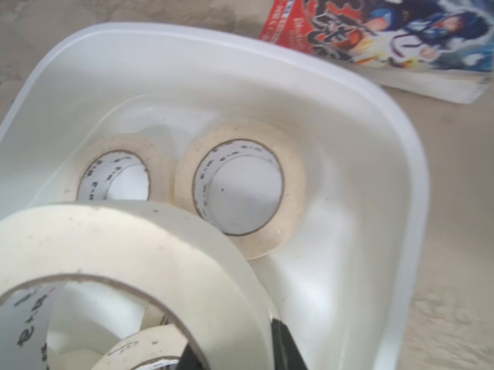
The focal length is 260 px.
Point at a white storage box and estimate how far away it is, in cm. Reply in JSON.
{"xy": [156, 81], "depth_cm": 29.4}
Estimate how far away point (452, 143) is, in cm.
23.2
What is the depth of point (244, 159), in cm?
26.9
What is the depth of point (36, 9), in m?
0.40
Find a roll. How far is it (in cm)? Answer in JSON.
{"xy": [257, 214], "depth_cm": 25.4}
